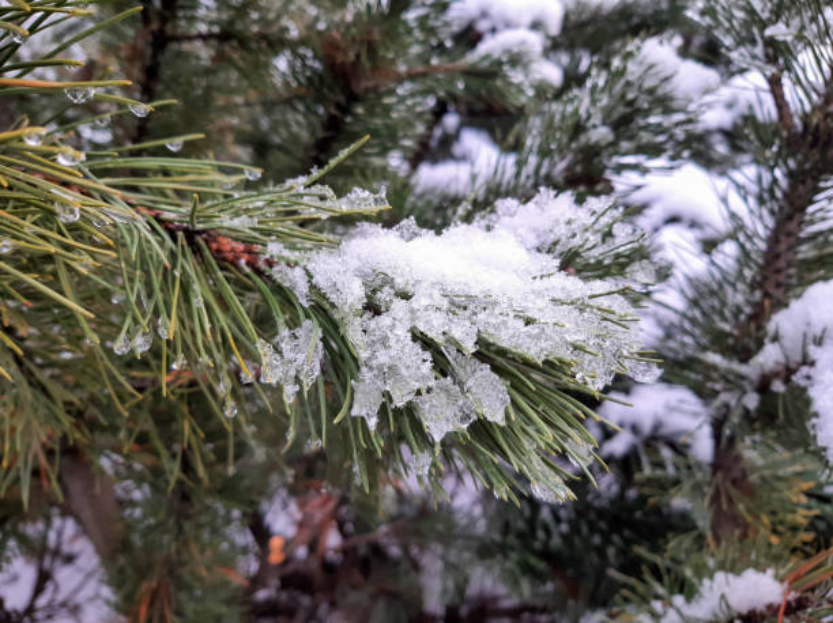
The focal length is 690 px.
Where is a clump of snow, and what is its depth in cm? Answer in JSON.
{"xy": [475, 308], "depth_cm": 19.7}
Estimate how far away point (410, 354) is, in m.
0.20
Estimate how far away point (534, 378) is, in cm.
21.1
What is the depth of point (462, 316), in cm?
19.5
